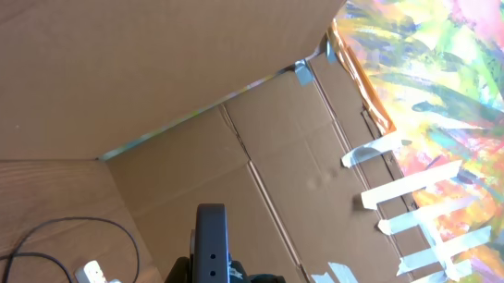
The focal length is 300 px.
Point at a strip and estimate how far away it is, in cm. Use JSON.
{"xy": [418, 180], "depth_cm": 93.6}
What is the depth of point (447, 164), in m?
0.930
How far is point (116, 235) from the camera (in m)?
0.854
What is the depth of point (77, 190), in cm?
76.8
